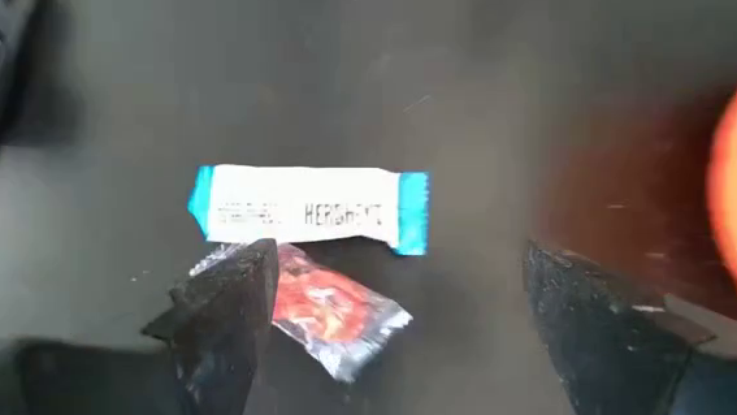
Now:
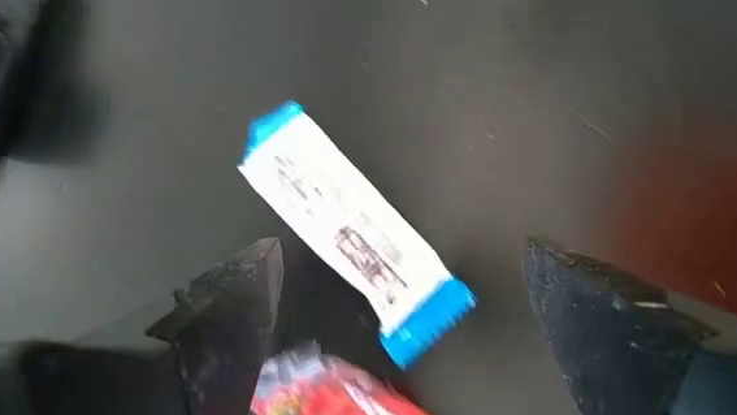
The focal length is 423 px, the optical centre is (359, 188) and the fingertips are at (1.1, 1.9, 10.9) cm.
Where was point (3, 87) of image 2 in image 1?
out of view
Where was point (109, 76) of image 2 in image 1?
[90, 74]
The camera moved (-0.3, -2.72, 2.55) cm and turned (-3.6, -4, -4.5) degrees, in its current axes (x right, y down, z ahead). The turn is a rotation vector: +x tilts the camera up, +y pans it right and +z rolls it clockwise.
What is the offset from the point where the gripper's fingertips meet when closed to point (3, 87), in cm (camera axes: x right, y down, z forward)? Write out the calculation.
In image 1: out of view, so can't triangulate
Depth by eye: about 14.7 cm
Right of the camera = (x - centre x) * depth / focal length = (3 - 359) * 14.7 / 423 = -12.4 cm
Down from the camera = (y - centre y) * depth / focal length = (87 - 188) * 14.7 / 423 = -3.5 cm
From the fingertips = (right, down, depth) - fingertips = (-12.4, -3.5, 14.7) - (1.1, 1.9, 10.9) = (-13.5, -5.4, 3.8) cm
Between the fingers? no
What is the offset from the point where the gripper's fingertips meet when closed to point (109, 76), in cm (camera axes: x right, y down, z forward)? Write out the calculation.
In image 1: (90, 74)
Lens distortion: small
Corrected for the turn = (90, 74) rotated by (3.6, 4, 4.5) degrees = (135, 31)
Parallax in y = 31 - 76 = -45 px
Pixels from centre = 31 - 188 = -157 px
Depth = (focal length * move down - pixels from centre * move ahead) / parallax = (423 * (-2.72) - (-157) * 2.55) / (-45) = (-1150.56 - (-400.35)) / (-45) = -750.21 / (-45) = 16.7 cm
Right of the camera: about -10.0 cm
Down from the camera: about -4.5 cm
From the fingertips = (right, down, depth) - fingertips = (-10.0, -4.5, 16.7) - (1.1, 1.9, 10.9) = (-11.1, -6.4, 5.8) cm
Between the fingers? no
